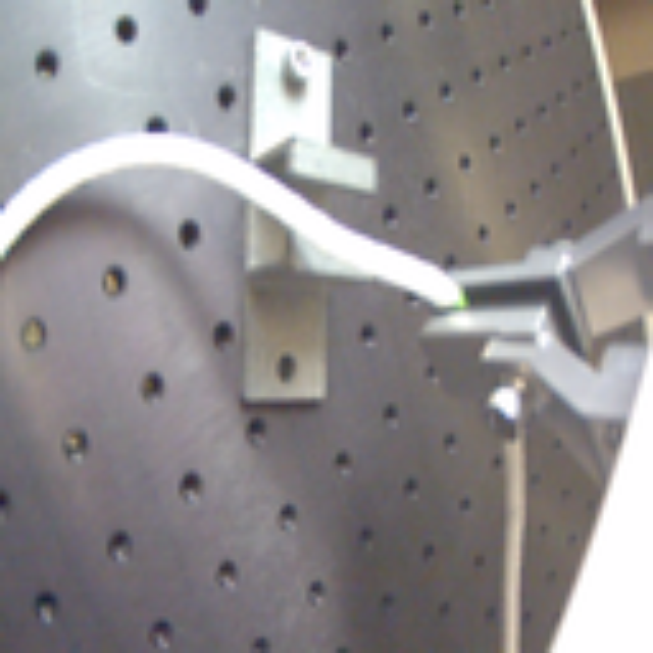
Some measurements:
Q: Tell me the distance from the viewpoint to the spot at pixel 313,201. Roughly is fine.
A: The camera is 16 centimeters from the spot at pixel 313,201.
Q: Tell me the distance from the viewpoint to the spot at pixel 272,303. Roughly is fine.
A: The camera is 16 centimeters from the spot at pixel 272,303.
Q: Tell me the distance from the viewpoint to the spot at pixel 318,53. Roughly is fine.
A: The camera is 17 centimeters from the spot at pixel 318,53.
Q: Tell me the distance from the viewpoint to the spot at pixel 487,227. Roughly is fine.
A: The camera is 23 centimeters from the spot at pixel 487,227.
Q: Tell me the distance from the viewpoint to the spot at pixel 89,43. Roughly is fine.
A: The camera is 13 centimeters from the spot at pixel 89,43.
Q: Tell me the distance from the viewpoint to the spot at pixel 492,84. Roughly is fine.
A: The camera is 24 centimeters from the spot at pixel 492,84.
